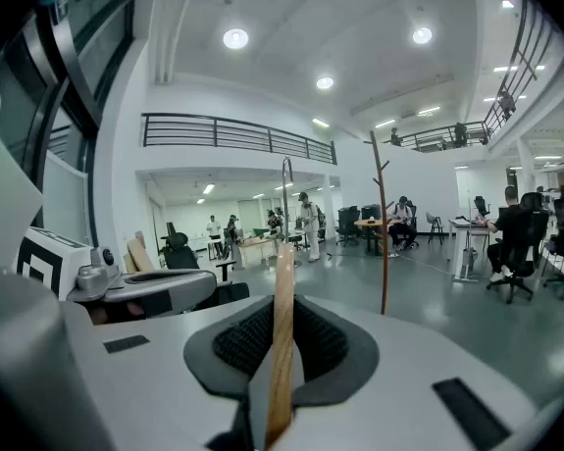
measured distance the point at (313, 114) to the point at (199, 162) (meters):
5.45
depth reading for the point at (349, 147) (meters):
5.16
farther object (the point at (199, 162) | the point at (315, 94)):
point at (315, 94)
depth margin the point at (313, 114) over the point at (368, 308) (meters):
3.88
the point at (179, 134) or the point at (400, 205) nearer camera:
point at (179, 134)
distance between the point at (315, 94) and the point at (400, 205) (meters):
5.41
